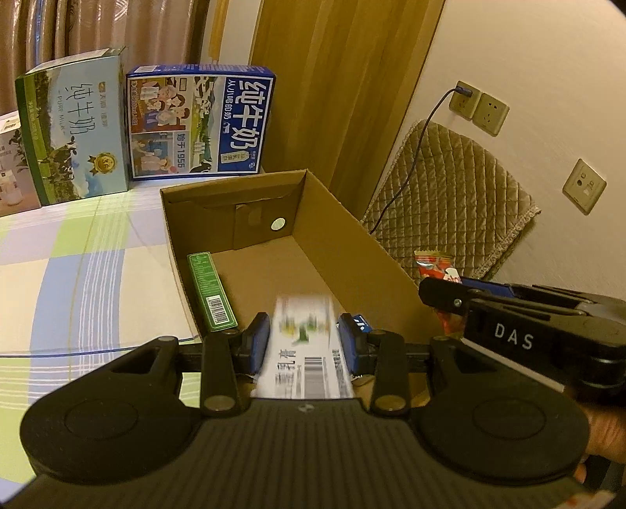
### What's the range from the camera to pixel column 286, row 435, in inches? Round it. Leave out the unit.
2

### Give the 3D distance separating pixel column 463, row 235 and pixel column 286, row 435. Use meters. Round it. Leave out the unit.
0.70

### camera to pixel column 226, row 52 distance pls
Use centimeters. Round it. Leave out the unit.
68

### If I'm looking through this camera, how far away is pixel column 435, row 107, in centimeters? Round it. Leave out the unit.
67

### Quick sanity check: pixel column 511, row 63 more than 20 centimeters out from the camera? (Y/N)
Y

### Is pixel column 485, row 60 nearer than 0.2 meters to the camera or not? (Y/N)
N

